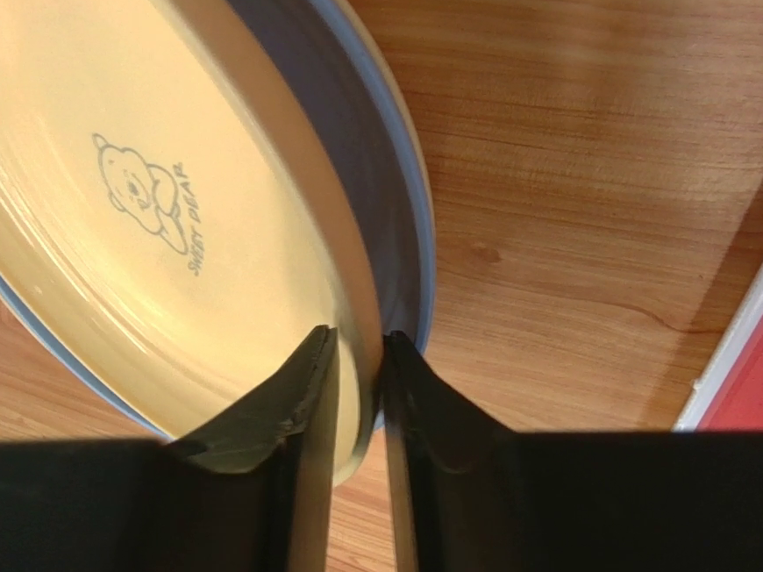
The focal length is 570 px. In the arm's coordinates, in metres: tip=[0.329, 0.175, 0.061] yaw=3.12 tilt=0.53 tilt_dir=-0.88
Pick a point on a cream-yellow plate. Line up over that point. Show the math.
Cream-yellow plate: pixel (83, 94)
Going straight down, the gripper lands at: (377, 305)
Offset right in the image ≈ -0.089 m
Offset up in the image ≈ 0.055 m
Image right, in the arm's axes = (cos(yaw), sin(yaw)) = (cos(3.12), sin(3.12)) = (-1.000, 0.022)
Image up, in the arm's axes = (-sin(yaw), cos(yaw)) = (-0.022, -1.000)
Move = offset right * image right + offset up * image up = -0.089 * (-1.000, 0.022) + 0.055 * (-0.022, -1.000) = (0.088, -0.057) m
New position = tip + move = (0.329, 0.175) + (0.088, -0.057) = (0.417, 0.118) m
Distance to move = sqrt(0.088^2 + (-0.057)^2) = 0.105 m
Lined up already (within 0.02 m)? 0.105 >= 0.02, so no
